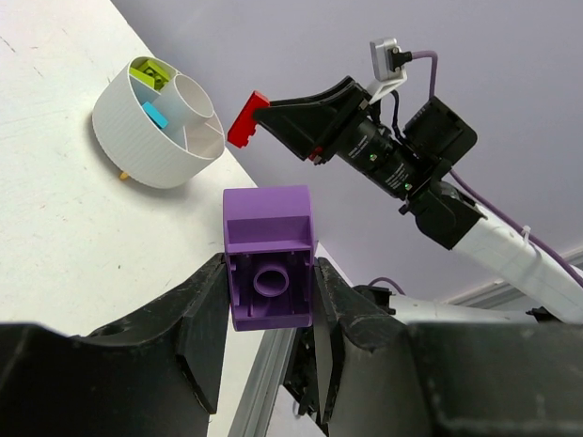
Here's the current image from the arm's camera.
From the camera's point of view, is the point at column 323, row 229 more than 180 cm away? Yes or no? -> No
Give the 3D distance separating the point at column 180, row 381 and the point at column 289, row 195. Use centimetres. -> Around 7.8 cm, point to point.
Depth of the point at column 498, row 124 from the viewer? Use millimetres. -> The camera is 665 mm from the point at column 498, row 124.
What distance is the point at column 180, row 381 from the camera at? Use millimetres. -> It's roughly 73 mm from the lens.
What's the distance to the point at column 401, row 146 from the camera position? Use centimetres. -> The depth is 43.4 cm.
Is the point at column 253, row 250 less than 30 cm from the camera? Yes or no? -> Yes
